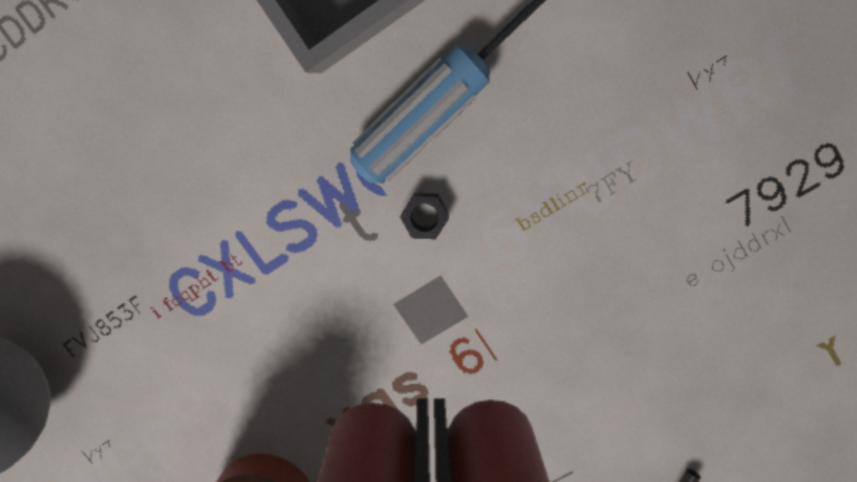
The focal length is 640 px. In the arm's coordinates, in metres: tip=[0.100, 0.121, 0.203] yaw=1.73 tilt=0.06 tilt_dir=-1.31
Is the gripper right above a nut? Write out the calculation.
Nut: at (418, 229)
Spot straight below the gripper: (448, 236)
Gap right in the picture: about -0.010 m
Gap up in the picture: about 0.005 m
Picture right, in the arm's axes = (cos(yaw), sin(yaw)) = (cos(1.73), sin(1.73)) = (-0.159, 0.987)
Picture up, in the arm's axes = (-sin(yaw), cos(yaw)) = (-0.987, -0.159)
Move = gap right * picture right + gap up * picture up = -0.010 * (-0.159, 0.987) + 0.005 * (-0.987, -0.159) = (-0.003, -0.011) m
New position = tip + move = (0.100, 0.121) + (-0.003, -0.011) = (0.097, 0.110) m
Length of the move = sqrt((-0.003)^2 + (-0.011)^2) = 0.011 m
Lined up (within 0.02 m)? 0.011 < 0.02, so yes
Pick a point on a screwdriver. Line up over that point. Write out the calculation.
Screwdriver: at (439, 95)
Spot straight below the gripper: (448, 236)
Gap right in the picture: about -0.001 m
Gap up in the picture: about 0.054 m
Picture right, in the arm's axes = (cos(yaw), sin(yaw)) = (cos(1.73), sin(1.73)) = (-0.159, 0.987)
Picture up, in the arm's axes = (-sin(yaw), cos(yaw)) = (-0.987, -0.159)
Move = gap right * picture right + gap up * picture up = -0.001 * (-0.159, 0.987) + 0.054 * (-0.987, -0.159) = (-0.053, -0.010) m
New position = tip + move = (0.100, 0.121) + (-0.053, -0.010) = (0.047, 0.111) m
Length of the move = sqrt((-0.053)^2 + (-0.010)^2) = 0.054 m
Lined up to begin with (within 0.02 m)? 0.054 >= 0.02, so no
